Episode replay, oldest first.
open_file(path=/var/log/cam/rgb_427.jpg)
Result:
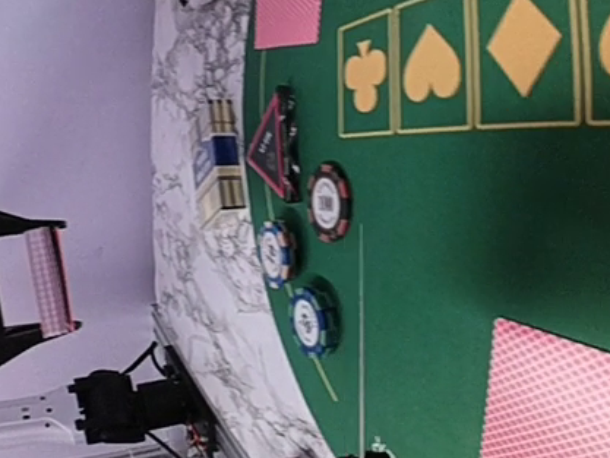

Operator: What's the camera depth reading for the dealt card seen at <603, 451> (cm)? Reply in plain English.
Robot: Roughly 12.7 centimeters.
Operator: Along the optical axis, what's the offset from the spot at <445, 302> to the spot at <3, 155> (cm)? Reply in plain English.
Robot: The spot at <3, 155> is farther by 45.2 centimeters.
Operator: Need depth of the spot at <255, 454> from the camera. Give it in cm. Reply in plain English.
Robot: It's roughly 42.2 centimeters from the lens.
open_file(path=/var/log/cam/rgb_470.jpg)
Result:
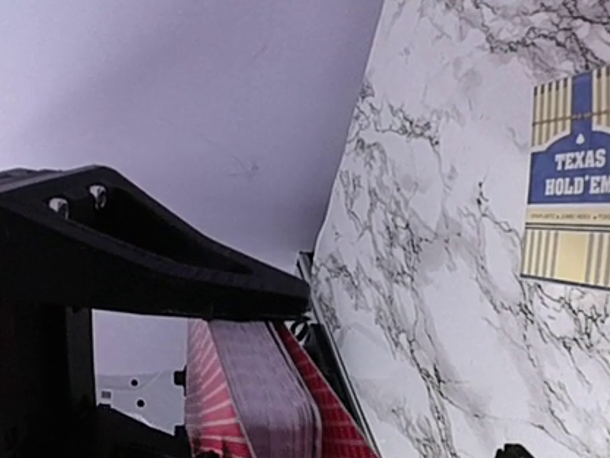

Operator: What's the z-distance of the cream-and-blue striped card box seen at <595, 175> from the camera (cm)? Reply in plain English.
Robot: About 17.2 centimeters from the camera.
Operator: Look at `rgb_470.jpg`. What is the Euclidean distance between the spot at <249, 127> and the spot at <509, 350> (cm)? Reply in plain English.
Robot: Close to 39.1 centimeters.
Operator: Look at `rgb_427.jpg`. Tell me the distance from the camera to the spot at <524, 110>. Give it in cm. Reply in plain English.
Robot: I'd say 14.7 centimeters.
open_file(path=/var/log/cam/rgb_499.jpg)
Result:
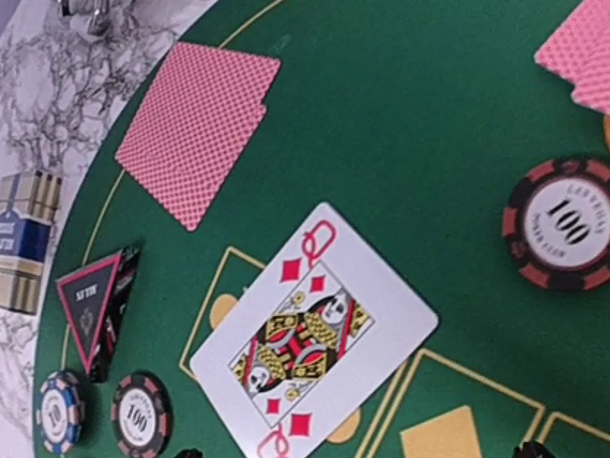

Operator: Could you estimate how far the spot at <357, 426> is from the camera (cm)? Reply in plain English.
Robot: I'd estimate 15.6 centimeters.
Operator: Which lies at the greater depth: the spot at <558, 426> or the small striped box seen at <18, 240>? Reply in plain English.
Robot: The small striped box seen at <18, 240> is farther.
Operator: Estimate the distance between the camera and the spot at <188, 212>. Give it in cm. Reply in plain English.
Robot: Looks like 22.3 centimeters.
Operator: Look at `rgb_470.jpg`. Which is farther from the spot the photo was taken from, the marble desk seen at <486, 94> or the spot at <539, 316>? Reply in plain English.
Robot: The marble desk seen at <486, 94> is more distant.
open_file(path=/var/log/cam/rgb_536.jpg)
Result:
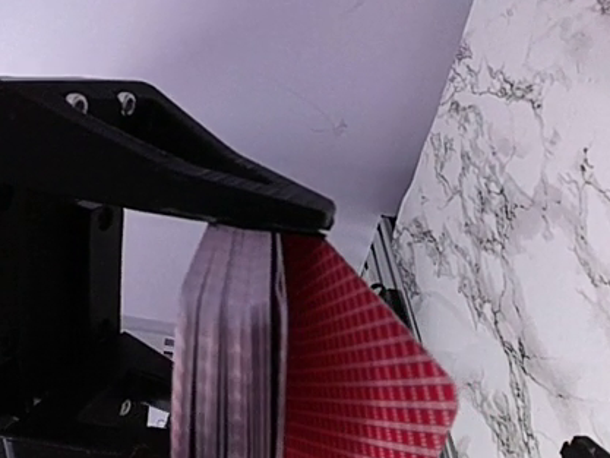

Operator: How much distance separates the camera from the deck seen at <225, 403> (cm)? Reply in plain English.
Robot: The deck seen at <225, 403> sits about 6.9 centimeters away.
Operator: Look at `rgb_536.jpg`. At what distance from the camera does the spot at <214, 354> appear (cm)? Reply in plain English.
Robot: Roughly 6.7 centimeters.
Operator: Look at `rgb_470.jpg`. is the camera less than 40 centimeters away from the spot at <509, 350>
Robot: yes
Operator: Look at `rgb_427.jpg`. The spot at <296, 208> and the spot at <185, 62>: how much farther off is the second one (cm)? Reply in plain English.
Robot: The spot at <185, 62> sits 21.8 centimeters further back.
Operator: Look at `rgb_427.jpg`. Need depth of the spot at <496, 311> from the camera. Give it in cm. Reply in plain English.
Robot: It's roughly 16.6 centimeters from the lens.
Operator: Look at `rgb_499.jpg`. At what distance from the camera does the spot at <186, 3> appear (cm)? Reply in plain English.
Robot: Close to 27.9 centimeters.
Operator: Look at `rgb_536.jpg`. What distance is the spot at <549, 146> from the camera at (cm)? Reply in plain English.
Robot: The camera is 28.0 centimeters from the spot at <549, 146>.
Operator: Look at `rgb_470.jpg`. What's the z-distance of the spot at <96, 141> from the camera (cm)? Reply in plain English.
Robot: Roughly 52.5 centimeters.
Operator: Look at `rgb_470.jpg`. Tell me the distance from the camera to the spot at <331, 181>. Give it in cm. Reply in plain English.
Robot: 59.6 centimeters.
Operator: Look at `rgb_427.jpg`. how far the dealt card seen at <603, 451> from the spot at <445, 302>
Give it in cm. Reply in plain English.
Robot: Roughly 8.4 centimeters in a straight line.
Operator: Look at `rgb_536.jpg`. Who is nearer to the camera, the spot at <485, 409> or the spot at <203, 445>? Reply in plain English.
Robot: The spot at <203, 445>, it seems.
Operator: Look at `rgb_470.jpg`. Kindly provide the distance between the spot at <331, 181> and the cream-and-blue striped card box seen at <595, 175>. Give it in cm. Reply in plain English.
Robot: I get 43.3 centimeters.
